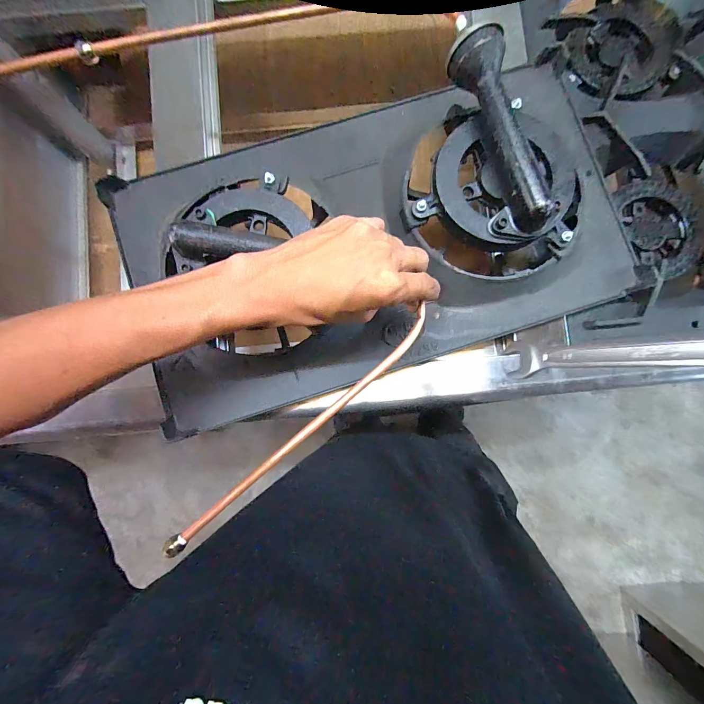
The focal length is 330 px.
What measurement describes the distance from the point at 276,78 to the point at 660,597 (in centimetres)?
214.1

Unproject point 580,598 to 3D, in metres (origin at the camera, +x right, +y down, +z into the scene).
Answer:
(0.870, 0.941, 1.248)

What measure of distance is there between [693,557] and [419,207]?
179.8 cm

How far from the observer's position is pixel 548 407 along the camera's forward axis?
1.329m

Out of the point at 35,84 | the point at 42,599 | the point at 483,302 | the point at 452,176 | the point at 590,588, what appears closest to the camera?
the point at 42,599

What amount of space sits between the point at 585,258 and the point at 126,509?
0.614 meters

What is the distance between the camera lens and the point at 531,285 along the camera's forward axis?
1.173 feet

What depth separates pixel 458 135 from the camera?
12.48 inches

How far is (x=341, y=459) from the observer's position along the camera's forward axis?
400 mm

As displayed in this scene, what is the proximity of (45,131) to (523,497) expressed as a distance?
1.730 m

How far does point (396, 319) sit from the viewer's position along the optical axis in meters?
0.353

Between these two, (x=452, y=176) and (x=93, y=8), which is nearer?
(x=452, y=176)

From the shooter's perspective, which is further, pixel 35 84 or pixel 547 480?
pixel 547 480

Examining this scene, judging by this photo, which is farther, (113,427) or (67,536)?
(113,427)

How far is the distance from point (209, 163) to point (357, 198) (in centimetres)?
17.8

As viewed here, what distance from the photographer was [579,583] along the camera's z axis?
4.143 ft

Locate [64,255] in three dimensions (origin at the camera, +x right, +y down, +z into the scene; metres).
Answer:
(-0.500, -0.168, 0.569)

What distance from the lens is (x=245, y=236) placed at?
0.909 feet

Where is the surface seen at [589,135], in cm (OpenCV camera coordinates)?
(27.3, -24.9, 37.7)

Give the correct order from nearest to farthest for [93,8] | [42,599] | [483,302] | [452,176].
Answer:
[42,599] → [452,176] → [483,302] → [93,8]

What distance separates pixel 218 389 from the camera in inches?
13.81

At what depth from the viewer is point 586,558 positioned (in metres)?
1.280

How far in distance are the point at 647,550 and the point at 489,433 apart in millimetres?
741
